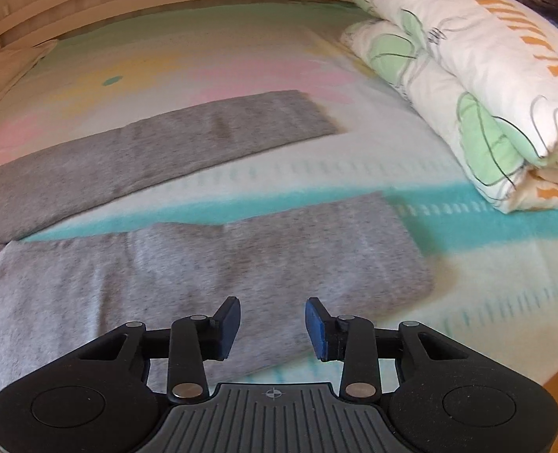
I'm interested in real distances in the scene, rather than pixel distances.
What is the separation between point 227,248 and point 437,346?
0.198 metres

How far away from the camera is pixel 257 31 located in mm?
630

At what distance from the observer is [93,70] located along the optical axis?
0.518 metres

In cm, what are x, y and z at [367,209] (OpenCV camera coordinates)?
(8.4, -1.6, 27.5)

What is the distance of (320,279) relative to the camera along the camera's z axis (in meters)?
0.234

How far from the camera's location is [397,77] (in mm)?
425

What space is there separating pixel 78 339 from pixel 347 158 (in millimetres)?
329

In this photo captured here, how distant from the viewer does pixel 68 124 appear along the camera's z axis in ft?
1.197

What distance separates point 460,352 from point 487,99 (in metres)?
0.302

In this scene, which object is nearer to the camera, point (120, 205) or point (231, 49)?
point (120, 205)

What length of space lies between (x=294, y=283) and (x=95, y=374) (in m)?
0.187

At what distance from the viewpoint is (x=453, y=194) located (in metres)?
0.311

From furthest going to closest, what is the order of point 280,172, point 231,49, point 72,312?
point 231,49, point 280,172, point 72,312

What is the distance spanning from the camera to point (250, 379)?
0.620ft

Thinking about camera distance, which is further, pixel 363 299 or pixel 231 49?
pixel 231 49

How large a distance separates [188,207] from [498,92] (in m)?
0.343

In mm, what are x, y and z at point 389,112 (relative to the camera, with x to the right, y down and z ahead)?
(166, -173, 402)

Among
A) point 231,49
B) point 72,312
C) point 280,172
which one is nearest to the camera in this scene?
point 72,312

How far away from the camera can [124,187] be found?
28.9 centimetres

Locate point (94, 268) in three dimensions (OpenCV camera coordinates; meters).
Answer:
(-0.170, 0.036, 0.234)

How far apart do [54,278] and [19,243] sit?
0.282ft

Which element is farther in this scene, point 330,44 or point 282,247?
point 330,44

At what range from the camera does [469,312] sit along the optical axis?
22.1 centimetres
